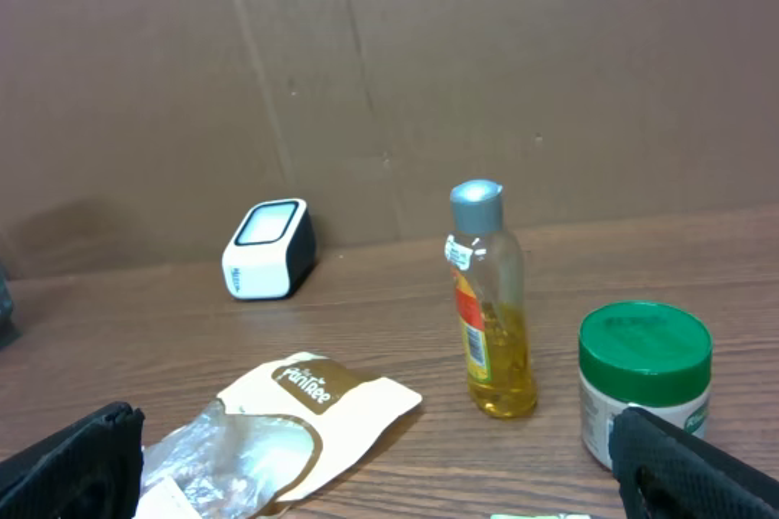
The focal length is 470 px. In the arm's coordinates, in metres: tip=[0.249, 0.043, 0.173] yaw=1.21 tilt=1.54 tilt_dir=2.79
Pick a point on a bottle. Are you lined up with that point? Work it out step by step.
Bottle: pixel (483, 247)
Going straight down, the gripper lands: below the picture
Gap right in the picture ~ 0.046 m
Gap up in the picture ~ 0.189 m
Picture right, in the arm's axes = (cos(yaw), sin(yaw)) = (cos(1.21), sin(1.21)) = (0.353, 0.936)
Picture up, in the arm's axes = (-sin(yaw), cos(yaw)) = (-0.936, 0.353)
Move = gap right * picture right + gap up * picture up = 0.046 * (0.353, 0.936) + 0.189 * (-0.936, 0.353) = (-0.161, 0.110) m
Target = tip + move = (0.249, 0.043) + (-0.161, 0.110) = (0.088, 0.153) m
Distance to move = sqrt((-0.161)**2 + 0.110**2) = 0.195 m
Lined up (within 0.02 m)? 0.195 >= 0.02, so no
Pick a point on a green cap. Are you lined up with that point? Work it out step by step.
Green cap: pixel (644, 339)
Going straight down, the gripper lands: below the picture
Gap right in the picture ~ 0.120 m
Gap up in the picture ~ 0.138 m
Picture right, in the arm's axes = (cos(yaw), sin(yaw)) = (cos(1.21), sin(1.21)) = (0.353, 0.936)
Picture up, in the arm's axes = (-sin(yaw), cos(yaw)) = (-0.936, 0.353)
Move = gap right * picture right + gap up * picture up = 0.120 * (0.353, 0.936) + 0.138 * (-0.936, 0.353) = (-0.087, 0.161) m
Target = tip + move = (0.249, 0.043) + (-0.087, 0.161) = (0.162, 0.204) m
Distance to move = sqrt((-0.087)**2 + 0.161**2) = 0.183 m
Lined up (within 0.02 m)? 0.183 >= 0.02, so no
